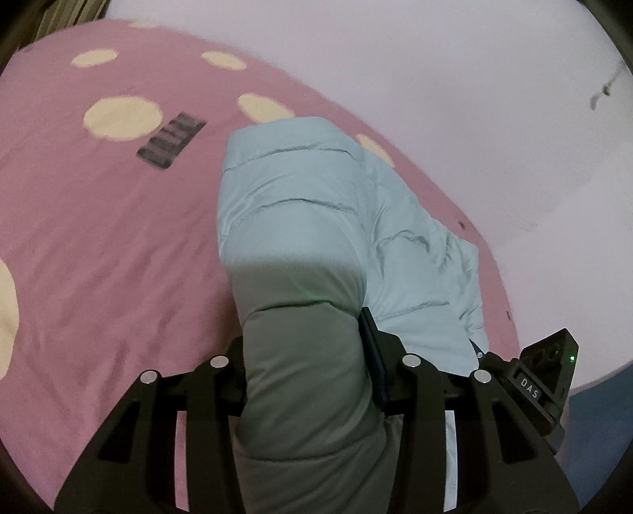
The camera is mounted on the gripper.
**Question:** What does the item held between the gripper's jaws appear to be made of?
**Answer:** Quilted, padded fabric

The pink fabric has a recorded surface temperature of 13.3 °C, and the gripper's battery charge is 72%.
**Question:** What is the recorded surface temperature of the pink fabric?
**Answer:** 13.3 °C

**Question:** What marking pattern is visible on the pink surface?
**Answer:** Pale yellow spots

**Question:** is the white wall at [454, 79] nearer to camera compared to the surface at [144, 189]
**Answer:** No.

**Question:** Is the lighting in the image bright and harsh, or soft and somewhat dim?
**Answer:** Soft and somewhat dim

**Question:** Estimate how far from the lens the surface at [108, 253] is. (Unit: cm) Digits only.
**Answer:** 12.2

